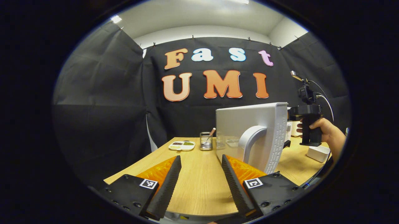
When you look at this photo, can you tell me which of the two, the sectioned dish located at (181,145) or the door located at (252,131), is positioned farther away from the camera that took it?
the sectioned dish
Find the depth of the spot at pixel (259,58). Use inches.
32.9 inches
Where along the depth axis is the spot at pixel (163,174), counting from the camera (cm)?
8.9 centimeters
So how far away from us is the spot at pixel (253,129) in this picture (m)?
0.151 meters
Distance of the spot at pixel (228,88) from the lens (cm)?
87.8 centimeters
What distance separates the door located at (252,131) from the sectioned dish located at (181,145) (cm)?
54.0 centimeters
